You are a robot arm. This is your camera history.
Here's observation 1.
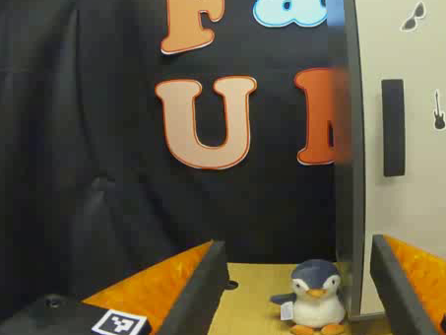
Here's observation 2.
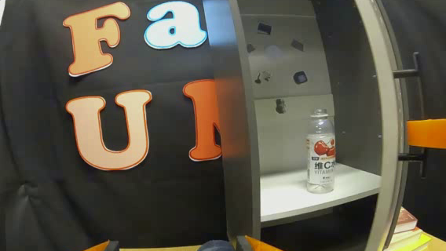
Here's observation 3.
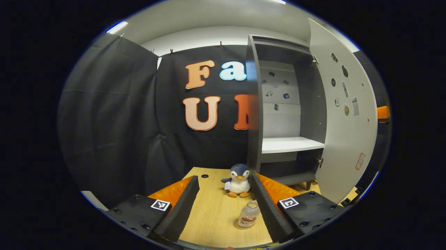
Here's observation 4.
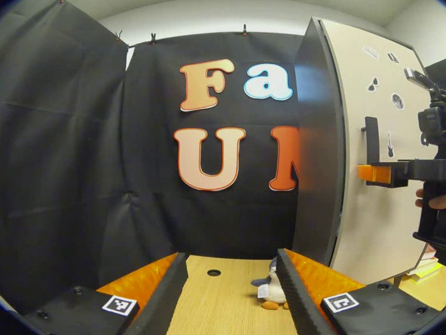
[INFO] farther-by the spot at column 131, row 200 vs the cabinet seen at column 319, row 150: 16 inches.
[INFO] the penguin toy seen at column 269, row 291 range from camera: 20 inches.
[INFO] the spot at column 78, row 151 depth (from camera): 27 inches.
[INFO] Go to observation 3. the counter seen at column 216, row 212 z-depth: 17 inches.
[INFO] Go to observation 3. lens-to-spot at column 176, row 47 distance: 35 inches.
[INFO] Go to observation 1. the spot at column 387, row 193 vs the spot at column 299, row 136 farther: The spot at column 299, row 136.
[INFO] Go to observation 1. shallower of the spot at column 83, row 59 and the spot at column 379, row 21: The spot at column 379, row 21.
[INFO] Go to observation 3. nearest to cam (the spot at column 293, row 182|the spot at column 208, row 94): The spot at column 293, row 182.
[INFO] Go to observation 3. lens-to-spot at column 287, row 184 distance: 14 inches.
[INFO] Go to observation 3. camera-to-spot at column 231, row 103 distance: 34 inches.
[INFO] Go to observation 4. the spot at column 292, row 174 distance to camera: 32 inches.
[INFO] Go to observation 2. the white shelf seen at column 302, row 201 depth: 21 inches.
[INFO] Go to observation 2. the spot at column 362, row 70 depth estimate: 25 inches.
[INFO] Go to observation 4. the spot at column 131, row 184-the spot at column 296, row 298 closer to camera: The spot at column 296, row 298.
